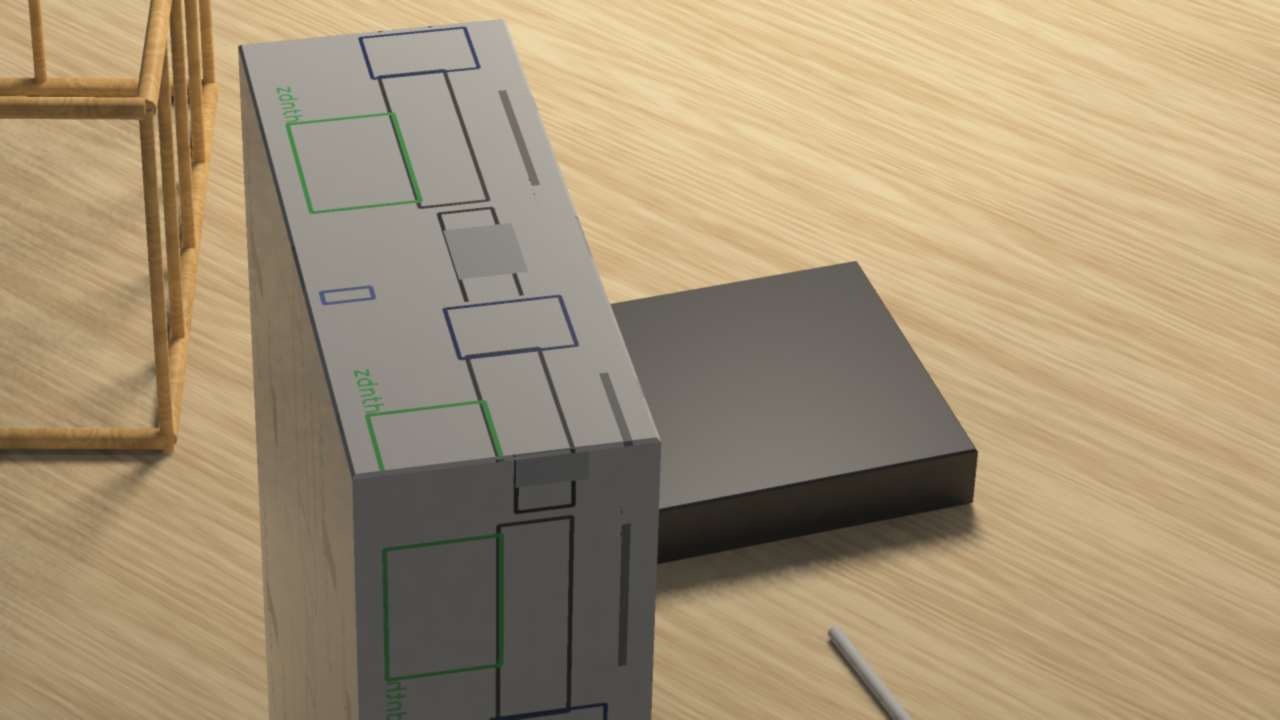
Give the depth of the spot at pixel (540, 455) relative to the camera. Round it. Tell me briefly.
The depth is 75 cm.
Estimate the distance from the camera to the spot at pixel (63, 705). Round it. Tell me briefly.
Somewhere near 102 cm.
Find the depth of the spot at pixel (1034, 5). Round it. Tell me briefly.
132 cm, roughly.
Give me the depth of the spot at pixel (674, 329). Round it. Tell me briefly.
The depth is 113 cm.
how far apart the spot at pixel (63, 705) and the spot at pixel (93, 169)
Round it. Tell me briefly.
~26 cm
